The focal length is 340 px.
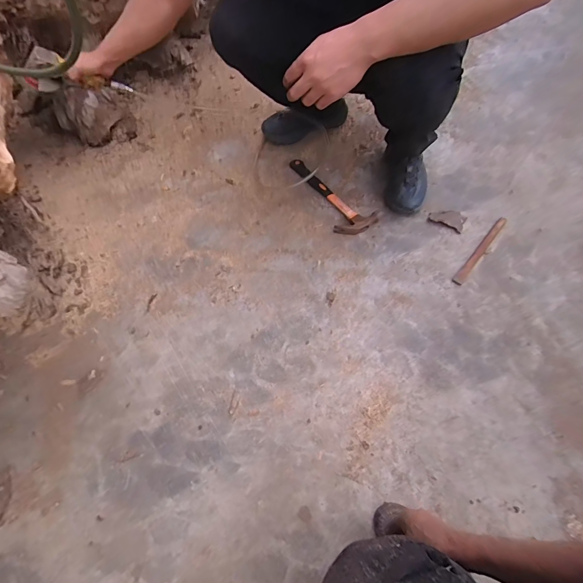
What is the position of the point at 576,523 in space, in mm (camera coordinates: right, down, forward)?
(522, 423, 629)

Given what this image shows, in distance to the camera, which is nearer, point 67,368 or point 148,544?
point 148,544

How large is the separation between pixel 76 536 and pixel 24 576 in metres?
0.10

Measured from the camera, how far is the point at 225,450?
714 mm

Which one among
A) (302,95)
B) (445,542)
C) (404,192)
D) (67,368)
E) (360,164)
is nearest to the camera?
(445,542)

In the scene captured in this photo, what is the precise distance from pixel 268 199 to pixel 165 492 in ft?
2.50

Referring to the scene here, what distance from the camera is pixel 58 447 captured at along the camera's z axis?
73.6 cm

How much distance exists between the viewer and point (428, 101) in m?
0.62

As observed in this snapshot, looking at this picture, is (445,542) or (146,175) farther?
(146,175)

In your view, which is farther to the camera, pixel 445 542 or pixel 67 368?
pixel 67 368

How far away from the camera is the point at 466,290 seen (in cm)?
84.7

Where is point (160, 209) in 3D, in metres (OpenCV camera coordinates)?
(-0.386, -0.242, 1.017)

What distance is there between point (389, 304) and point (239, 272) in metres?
0.39

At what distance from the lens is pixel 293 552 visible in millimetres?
629

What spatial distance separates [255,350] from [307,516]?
1.140 ft

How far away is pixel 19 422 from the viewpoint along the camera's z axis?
764mm

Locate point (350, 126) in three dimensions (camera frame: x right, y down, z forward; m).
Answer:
(0.195, -0.543, 1.131)

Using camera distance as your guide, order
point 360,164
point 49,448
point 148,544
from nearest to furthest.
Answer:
point 148,544, point 49,448, point 360,164

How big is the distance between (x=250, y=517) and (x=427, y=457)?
0.37m

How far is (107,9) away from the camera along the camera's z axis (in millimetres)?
1037

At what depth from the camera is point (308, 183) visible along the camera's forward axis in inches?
39.79

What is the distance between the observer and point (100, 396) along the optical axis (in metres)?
0.78

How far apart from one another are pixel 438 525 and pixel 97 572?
0.61 meters
